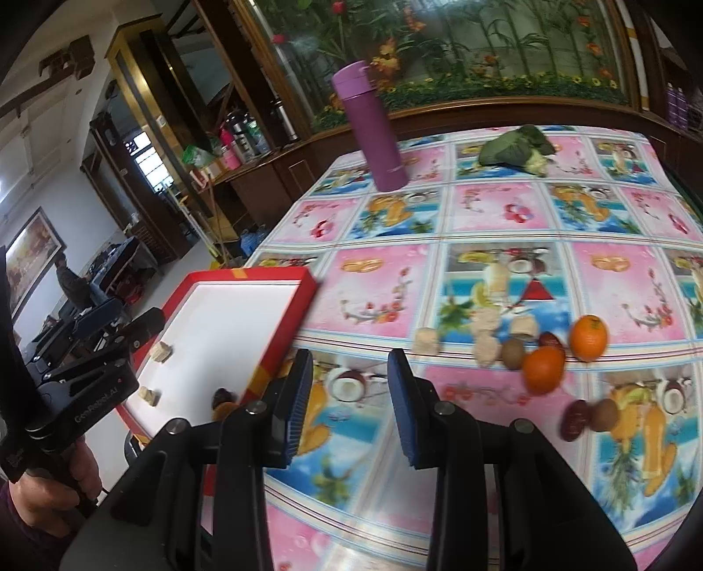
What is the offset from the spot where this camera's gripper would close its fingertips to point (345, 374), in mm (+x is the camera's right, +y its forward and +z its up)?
(-3, 96, -37)

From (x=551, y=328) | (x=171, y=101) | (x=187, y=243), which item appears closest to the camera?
(x=551, y=328)

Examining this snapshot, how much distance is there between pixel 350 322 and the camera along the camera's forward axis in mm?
266

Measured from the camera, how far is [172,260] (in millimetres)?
3345

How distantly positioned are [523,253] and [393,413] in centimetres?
20.3

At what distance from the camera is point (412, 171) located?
46.3cm

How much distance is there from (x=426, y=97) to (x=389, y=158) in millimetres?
967

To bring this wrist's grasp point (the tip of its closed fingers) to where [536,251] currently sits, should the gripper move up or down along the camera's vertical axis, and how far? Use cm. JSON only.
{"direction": "up", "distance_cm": 7.6}

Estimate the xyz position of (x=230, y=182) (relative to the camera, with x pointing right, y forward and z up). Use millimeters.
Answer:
(-772, 1566, 707)

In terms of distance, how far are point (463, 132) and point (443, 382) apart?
508 mm

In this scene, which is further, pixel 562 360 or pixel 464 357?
pixel 464 357

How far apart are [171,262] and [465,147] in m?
4.04

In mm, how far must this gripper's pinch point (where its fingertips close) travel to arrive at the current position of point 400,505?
109

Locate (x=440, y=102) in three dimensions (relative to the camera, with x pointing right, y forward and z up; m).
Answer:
(0.431, 0.980, 0.871)

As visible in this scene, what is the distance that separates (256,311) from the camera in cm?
32.2

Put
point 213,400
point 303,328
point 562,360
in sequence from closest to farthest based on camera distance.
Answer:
point 562,360 → point 213,400 → point 303,328

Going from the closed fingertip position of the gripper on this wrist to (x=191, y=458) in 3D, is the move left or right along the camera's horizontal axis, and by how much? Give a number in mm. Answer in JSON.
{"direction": "left", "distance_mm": 46}

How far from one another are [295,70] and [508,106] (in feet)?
3.58

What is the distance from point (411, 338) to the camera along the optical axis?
0.743 feet

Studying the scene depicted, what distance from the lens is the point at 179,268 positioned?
2.97 m

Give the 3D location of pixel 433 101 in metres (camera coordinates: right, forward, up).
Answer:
(0.399, 0.996, 0.883)

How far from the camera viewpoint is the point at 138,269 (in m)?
3.28

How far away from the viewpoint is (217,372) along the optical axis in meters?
0.27

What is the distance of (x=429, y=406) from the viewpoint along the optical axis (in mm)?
81

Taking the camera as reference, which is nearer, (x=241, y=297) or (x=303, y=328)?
(x=303, y=328)

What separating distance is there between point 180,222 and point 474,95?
12.822 feet

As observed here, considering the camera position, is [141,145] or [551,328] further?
[141,145]
